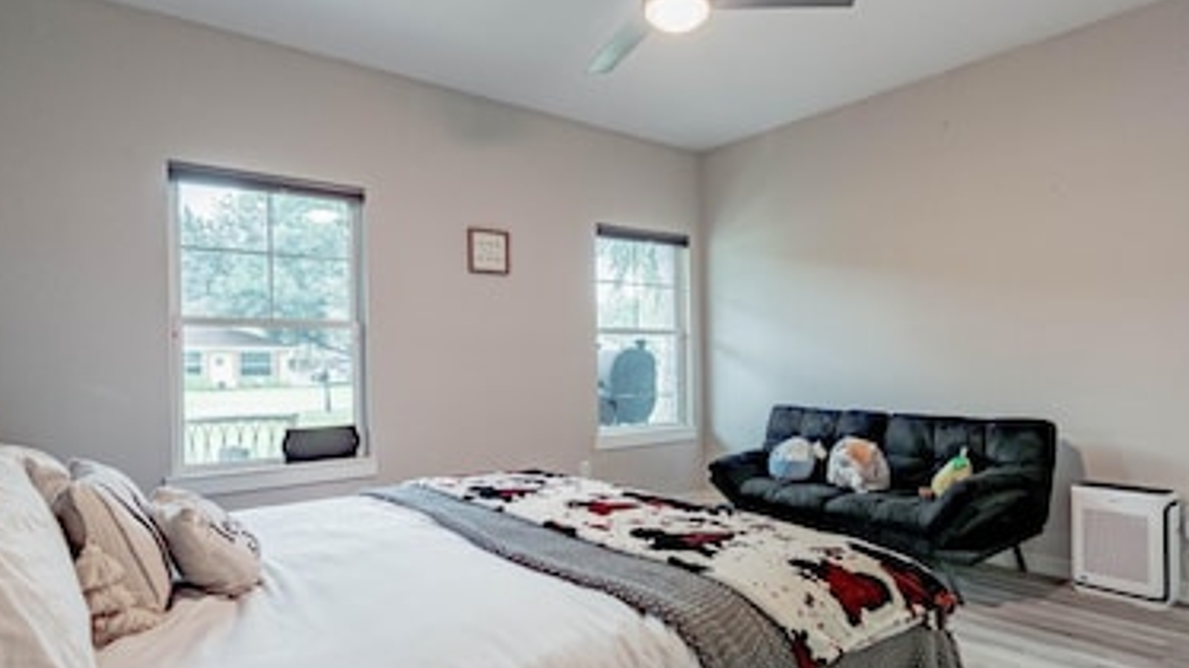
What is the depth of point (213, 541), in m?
1.753
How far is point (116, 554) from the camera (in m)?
1.580
